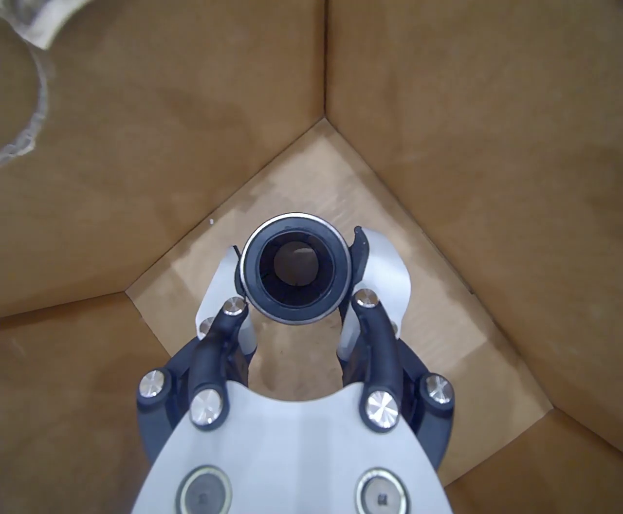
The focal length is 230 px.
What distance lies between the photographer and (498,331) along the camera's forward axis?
159 millimetres

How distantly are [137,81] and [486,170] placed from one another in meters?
0.12

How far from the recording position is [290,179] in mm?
176

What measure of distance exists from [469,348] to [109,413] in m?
0.24

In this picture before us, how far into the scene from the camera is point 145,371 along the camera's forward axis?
159 mm

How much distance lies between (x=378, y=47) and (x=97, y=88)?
3.71 inches

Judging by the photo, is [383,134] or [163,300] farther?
[163,300]

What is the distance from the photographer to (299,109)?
0.14 m

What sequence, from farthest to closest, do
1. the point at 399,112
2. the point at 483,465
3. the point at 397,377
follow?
the point at 483,465
the point at 399,112
the point at 397,377

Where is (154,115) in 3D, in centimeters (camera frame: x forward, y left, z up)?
(8.0, 5.4, 4.7)

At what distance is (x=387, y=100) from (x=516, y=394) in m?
0.22

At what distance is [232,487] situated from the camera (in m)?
0.04

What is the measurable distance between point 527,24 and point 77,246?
0.582 ft

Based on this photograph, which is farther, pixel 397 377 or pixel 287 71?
pixel 287 71

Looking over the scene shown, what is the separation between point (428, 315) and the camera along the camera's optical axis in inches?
6.51

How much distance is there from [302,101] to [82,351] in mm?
202

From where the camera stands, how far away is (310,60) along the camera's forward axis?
11.1 cm

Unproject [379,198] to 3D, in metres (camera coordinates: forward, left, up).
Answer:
(0.170, -0.055, 0.034)

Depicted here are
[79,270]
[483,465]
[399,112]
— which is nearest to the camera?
[399,112]

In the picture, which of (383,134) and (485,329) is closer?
(383,134)

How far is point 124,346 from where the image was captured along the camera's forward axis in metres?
0.16

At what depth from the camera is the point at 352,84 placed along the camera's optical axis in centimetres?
11.5

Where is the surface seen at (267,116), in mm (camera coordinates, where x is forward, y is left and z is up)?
(127, 20, 71)
